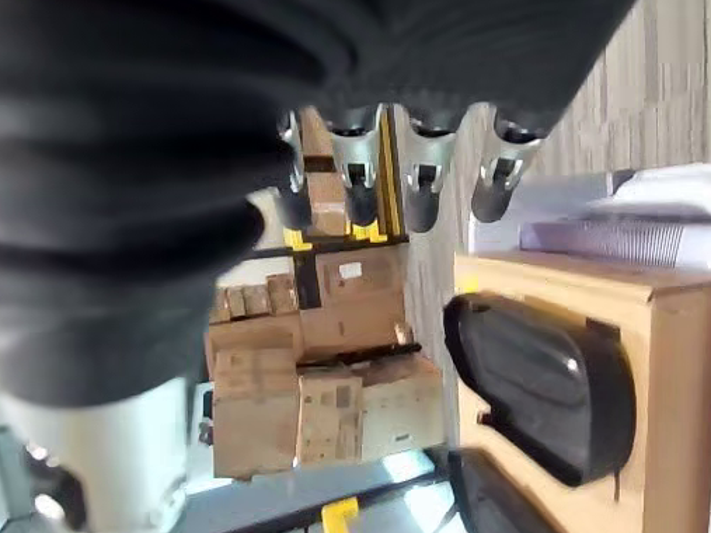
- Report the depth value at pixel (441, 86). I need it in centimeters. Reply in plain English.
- Pixel (441, 86) sits 8.6cm from the camera.
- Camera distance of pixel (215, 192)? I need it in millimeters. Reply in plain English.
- Relative to the camera, pixel (215, 192) sits at a depth of 66mm.
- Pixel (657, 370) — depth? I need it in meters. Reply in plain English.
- Looking through the camera, pixel (657, 370) is about 0.365m away.
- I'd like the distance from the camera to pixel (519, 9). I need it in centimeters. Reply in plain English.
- The range from the camera to pixel (519, 9) is 7.2cm.
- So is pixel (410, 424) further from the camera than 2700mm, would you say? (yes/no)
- no
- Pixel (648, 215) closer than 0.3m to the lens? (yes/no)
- no
